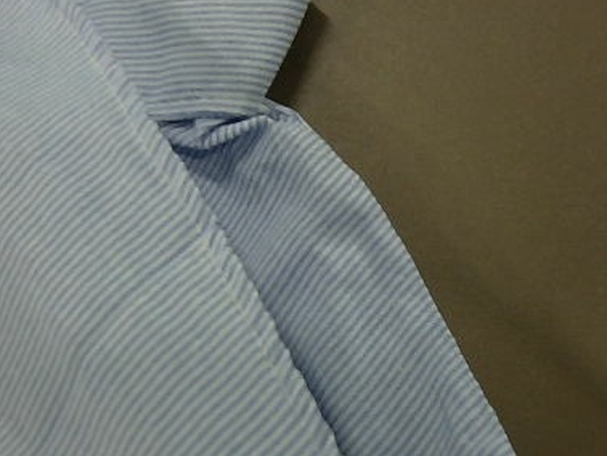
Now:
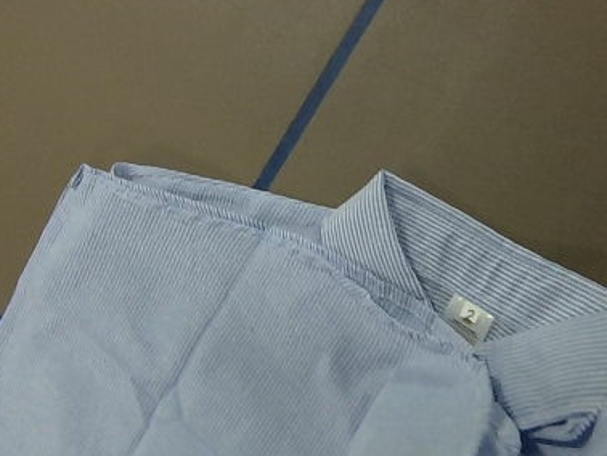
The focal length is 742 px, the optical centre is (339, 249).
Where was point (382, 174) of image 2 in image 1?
out of view
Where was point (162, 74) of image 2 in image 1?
out of view
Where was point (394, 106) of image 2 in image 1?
out of view
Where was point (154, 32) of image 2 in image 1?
out of view
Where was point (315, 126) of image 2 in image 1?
out of view
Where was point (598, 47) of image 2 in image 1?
out of view
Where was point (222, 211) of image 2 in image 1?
out of view
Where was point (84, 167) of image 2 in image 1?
out of view
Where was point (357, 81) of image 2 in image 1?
out of view
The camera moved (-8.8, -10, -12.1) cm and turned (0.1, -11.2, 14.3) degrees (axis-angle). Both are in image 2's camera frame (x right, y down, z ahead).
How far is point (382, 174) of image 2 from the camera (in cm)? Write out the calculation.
In image 1: out of view, so can't triangulate
Depth ≈ 39.5 cm
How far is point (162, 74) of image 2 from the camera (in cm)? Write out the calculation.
In image 1: out of view, so can't triangulate
Depth ≈ 47.5 cm
